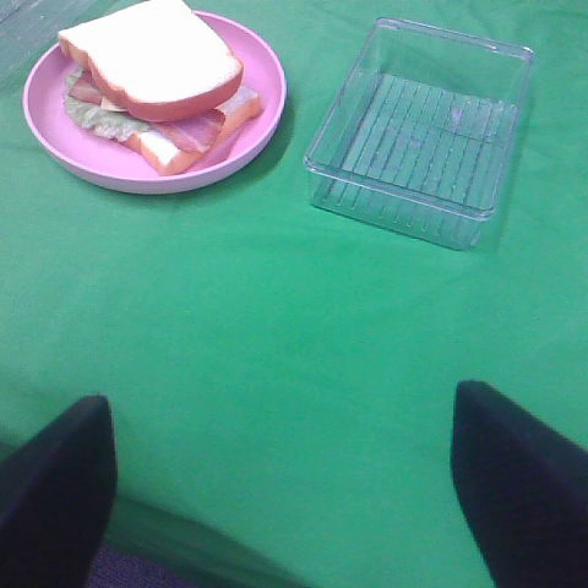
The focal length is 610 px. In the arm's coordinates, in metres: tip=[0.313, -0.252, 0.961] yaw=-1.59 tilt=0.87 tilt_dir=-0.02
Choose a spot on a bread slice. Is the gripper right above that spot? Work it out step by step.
Bread slice: at (156, 60)
Where the gripper would land: (263, 548)
Offset right in the picture ≈ -0.085 m
Offset up in the picture ≈ 0.339 m
Picture right, in the arm's axes = (cos(yaw), sin(yaw)) = (cos(-1.59), sin(-1.59)) = (-0.019, -1.000)
Picture up, in the arm's axes = (-sin(yaw), cos(yaw)) = (1.000, -0.019)
Move = offset right * picture right + offset up * picture up = -0.085 * (-0.019, -1.000) + 0.339 * (1.000, -0.019) = (0.341, 0.079) m
Goal = tip + move = (0.313, -0.252) + (0.341, 0.079) = (0.654, -0.173) m
Distance to move = sqrt(0.341^2 + 0.079^2) = 0.350 m
Lined up (within 0.02 m)? 0.350 >= 0.02, so no
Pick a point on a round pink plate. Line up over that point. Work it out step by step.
Round pink plate: at (107, 164)
Where the gripper would land: (263, 548)
Offset right in the picture ≈ -0.123 m
Offset up in the picture ≈ 0.274 m
Picture right, in the arm's axes = (cos(yaw), sin(yaw)) = (cos(-1.59), sin(-1.59)) = (-0.019, -1.000)
Picture up, in the arm's axes = (-sin(yaw), cos(yaw)) = (1.000, -0.019)
Move = offset right * picture right + offset up * picture up = -0.123 * (-0.019, -1.000) + 0.274 * (1.000, -0.019) = (0.276, 0.118) m
Goal = tip + move = (0.313, -0.252) + (0.276, 0.118) = (0.589, -0.134) m
Distance to move = sqrt(0.276^2 + 0.118^2) = 0.300 m
Lined up to begin with (within 0.02 m)? 0.300 >= 0.02, so no
